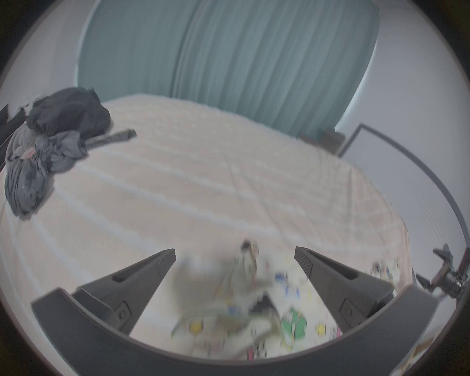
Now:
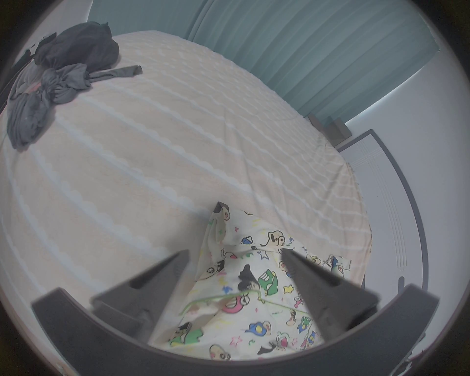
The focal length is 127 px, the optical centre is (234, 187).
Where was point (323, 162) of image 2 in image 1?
[332, 173]
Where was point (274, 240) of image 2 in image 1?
hidden
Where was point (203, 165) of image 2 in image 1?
[221, 220]
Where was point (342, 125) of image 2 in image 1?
[333, 131]
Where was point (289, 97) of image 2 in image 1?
[276, 124]
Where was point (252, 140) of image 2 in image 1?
[261, 177]
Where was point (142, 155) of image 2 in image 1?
[152, 223]
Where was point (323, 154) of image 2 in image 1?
[328, 166]
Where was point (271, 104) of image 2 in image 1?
[264, 137]
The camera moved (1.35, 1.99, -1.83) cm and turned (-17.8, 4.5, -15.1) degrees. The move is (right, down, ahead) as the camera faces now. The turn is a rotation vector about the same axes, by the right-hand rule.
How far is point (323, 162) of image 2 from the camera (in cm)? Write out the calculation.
Same point in image 1: (332, 173)
Lens distortion: too large to triangulate
Depth ≈ 58.6 cm
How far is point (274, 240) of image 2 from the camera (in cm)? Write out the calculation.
Same point in image 1: hidden, so can't triangulate
Depth ≈ 20.7 cm
